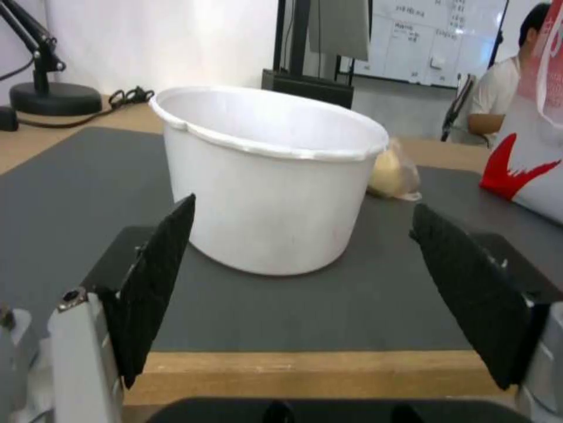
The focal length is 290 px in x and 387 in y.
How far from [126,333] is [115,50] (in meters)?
0.770

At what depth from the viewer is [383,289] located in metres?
0.248

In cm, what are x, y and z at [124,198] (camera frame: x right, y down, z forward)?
(-17.2, -1.0, 30.8)

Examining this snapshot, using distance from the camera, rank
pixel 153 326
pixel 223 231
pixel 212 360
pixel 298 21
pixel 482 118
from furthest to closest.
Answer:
pixel 482 118, pixel 298 21, pixel 223 231, pixel 212 360, pixel 153 326

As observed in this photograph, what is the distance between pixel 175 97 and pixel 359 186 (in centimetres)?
20.1

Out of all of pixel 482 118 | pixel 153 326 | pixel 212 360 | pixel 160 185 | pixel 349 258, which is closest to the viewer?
pixel 153 326

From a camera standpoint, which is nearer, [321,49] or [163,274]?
[163,274]

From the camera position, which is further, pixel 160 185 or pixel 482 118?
pixel 482 118

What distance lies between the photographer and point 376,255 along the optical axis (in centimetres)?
28.9

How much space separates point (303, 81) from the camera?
62.3 cm

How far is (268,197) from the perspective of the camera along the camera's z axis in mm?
204

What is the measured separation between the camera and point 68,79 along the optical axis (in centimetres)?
68.3

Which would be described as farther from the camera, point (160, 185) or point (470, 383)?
point (160, 185)

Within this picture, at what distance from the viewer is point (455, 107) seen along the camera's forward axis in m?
2.146

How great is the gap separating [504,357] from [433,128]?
141.41 inches

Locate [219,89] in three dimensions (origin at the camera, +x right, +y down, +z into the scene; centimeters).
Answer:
(-8.0, -11.5, 36.0)

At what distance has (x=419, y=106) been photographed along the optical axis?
3084 millimetres

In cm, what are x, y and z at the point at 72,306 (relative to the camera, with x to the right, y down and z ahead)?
(-5.3, 1.8, 7.1)

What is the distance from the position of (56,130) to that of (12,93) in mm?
151

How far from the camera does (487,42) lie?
285.3 centimetres

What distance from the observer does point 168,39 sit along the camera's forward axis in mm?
691

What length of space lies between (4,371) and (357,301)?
0.213 meters

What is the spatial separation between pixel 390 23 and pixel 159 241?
10.121 ft
